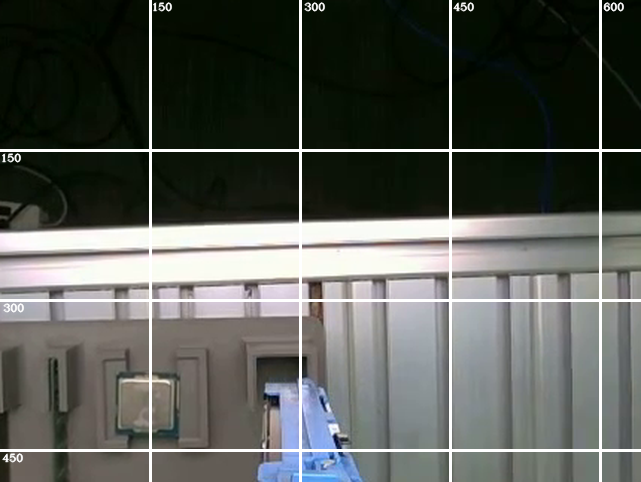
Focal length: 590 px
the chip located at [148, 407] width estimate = 3.7 cm.
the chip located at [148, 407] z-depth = 34.6 cm.
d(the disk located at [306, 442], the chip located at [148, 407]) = 19.8 cm.
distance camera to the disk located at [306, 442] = 16.8 cm.
